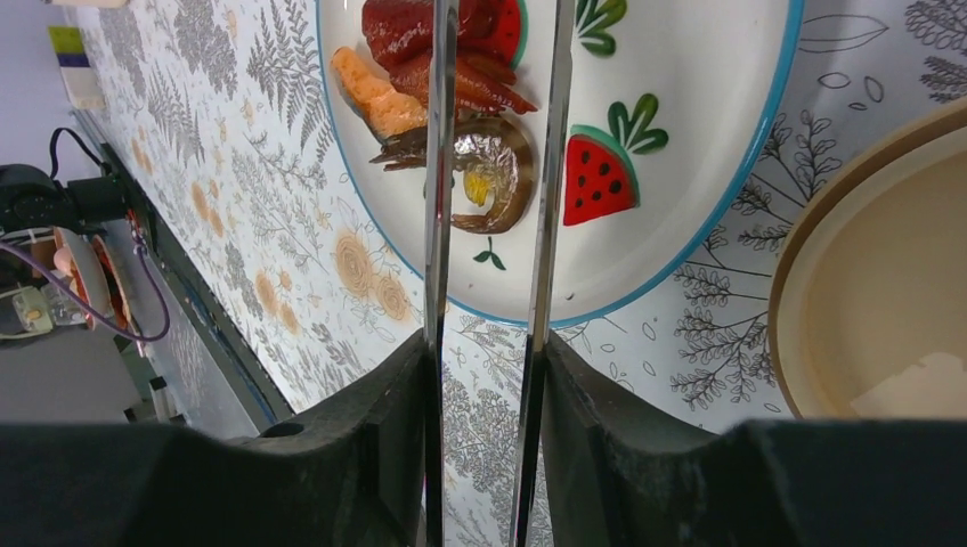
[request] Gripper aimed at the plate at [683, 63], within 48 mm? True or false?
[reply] false
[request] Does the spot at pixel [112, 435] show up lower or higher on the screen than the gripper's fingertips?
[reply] The spot at pixel [112, 435] is lower in the shot.
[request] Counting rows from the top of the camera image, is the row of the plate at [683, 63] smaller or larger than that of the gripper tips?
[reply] The row number is smaller for the plate at [683, 63].
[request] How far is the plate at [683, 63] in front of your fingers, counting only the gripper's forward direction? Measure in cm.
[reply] The forward distance from the fingertips along the gripper's pointing direction to the plate at [683, 63] is 5.3 cm.
